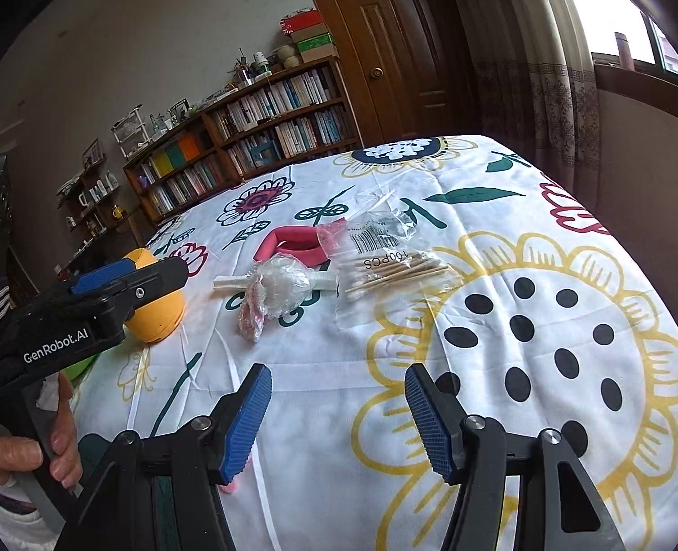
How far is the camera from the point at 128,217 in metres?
1.529

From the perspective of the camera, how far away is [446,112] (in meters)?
1.430

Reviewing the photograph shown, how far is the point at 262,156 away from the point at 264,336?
1590mm

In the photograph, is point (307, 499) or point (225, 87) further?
point (225, 87)

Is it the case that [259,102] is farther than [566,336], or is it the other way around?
[259,102]

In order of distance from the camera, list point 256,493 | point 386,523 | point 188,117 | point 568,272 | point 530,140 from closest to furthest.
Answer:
point 386,523 → point 256,493 → point 568,272 → point 530,140 → point 188,117

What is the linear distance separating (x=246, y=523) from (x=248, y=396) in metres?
0.089

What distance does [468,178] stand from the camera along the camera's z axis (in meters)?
0.299

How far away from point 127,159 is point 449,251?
219.4 cm

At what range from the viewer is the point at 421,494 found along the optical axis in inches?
3.64

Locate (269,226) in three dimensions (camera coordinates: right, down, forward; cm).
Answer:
(-8.6, -6.2, 33.4)

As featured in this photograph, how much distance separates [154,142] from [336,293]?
1.930m

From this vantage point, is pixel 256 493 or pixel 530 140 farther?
pixel 530 140

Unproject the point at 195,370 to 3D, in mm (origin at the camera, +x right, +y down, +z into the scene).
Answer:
(-116, 74, 192)

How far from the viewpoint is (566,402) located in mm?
95

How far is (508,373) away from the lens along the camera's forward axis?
12.2 cm

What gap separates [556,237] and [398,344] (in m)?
0.172

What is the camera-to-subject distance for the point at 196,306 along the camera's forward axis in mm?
260

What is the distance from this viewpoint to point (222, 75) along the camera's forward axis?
50.65 inches

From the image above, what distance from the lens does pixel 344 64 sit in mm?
1283

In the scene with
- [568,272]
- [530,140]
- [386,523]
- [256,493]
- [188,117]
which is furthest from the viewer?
[188,117]

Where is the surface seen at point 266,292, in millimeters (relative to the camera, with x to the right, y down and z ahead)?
(-49, 11, 184)

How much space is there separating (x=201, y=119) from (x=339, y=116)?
0.857m
